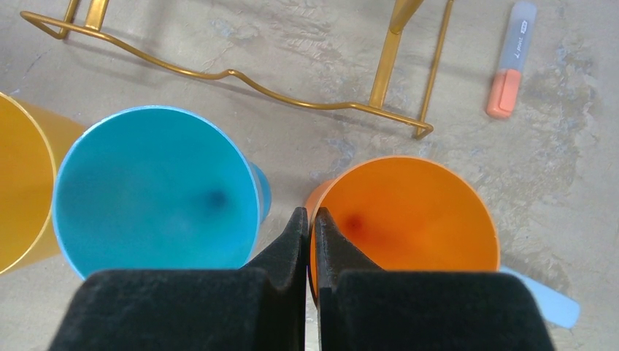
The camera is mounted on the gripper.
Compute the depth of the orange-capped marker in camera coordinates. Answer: 30.6 centimeters
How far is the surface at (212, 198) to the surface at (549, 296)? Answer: 29.5 centimeters
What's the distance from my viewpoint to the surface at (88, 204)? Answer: 13.9 centimeters
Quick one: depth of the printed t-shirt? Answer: no printed t-shirt in this image
